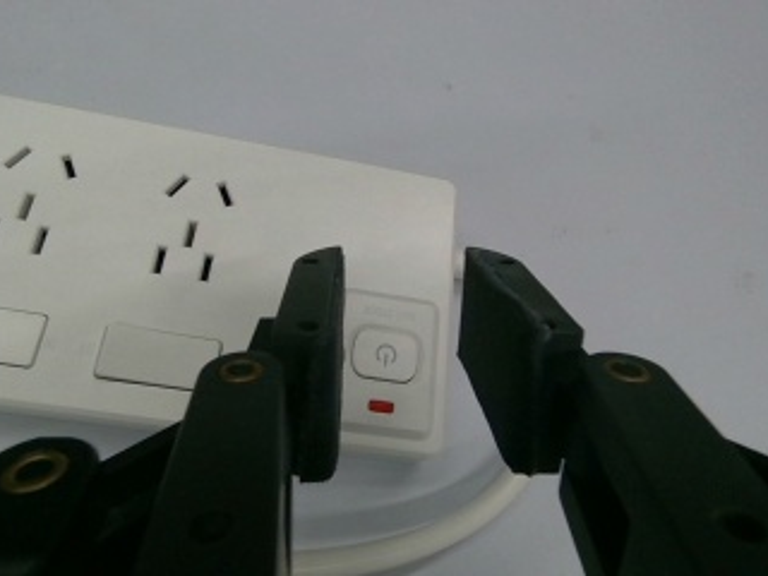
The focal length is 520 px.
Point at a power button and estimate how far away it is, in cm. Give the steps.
Pixel: (382, 358)
Opposite edges: (381, 380), (389, 328)
Apparent size = sqrt((389 - 381)^2 + (380 - 328)^2) = 53 px
Real size: about 1.4 cm
Distance = focal length * real size / apparent size = 520 * 1.4 / 53 = 13.7 cm
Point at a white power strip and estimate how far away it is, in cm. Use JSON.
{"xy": [102, 253], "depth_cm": 14.0}
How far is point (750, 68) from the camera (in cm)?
24.6
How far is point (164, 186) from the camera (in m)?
0.149
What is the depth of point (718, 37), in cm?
25.0
